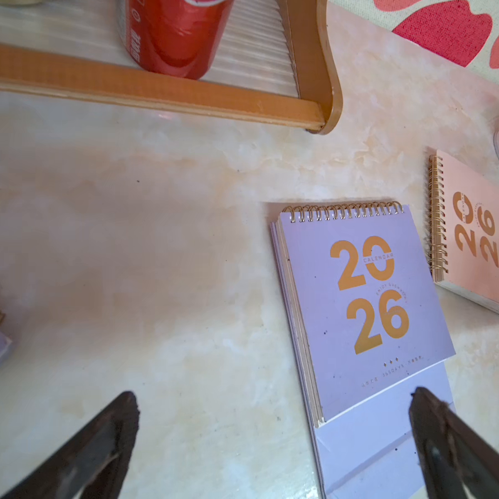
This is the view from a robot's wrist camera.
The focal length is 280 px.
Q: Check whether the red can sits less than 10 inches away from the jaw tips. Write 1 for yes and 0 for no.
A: 1
